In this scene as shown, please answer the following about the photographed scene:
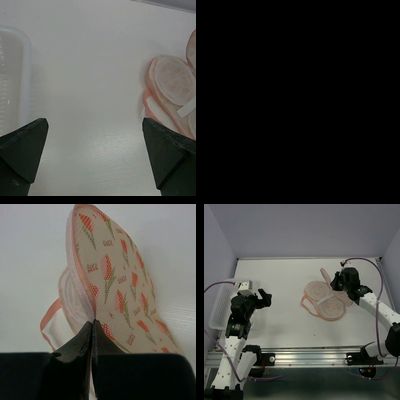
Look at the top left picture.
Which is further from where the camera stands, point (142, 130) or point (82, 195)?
point (142, 130)

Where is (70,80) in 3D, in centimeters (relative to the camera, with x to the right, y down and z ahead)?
(-6.4, -4.1, 40.8)

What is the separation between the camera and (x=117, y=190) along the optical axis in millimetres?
342

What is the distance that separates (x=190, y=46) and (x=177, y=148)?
48.3 cm

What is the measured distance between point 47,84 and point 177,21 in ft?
1.754

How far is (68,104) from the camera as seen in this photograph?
0.383m

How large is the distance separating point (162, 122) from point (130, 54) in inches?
8.26

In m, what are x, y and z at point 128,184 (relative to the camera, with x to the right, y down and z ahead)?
(0.062, 0.177, 0.353)

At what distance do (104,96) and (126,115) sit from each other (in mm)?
71

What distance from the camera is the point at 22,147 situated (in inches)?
4.05

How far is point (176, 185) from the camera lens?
0.083m

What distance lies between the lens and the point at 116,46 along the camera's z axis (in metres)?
0.494

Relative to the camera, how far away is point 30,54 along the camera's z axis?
11.62 inches

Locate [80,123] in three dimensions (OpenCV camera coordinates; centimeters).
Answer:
(-3.7, 5.4, 37.4)

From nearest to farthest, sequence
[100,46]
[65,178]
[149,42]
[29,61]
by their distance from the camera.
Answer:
[29,61], [65,178], [100,46], [149,42]

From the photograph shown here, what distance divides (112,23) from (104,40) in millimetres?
77

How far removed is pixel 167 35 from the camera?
0.585 m

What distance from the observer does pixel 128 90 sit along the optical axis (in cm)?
44.6

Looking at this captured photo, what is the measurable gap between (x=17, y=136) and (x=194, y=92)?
0.508 metres

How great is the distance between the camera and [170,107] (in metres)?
0.431

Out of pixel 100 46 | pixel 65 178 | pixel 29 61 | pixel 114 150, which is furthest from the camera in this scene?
pixel 100 46

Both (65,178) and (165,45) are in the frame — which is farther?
(165,45)

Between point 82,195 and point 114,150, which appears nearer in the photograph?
point 82,195
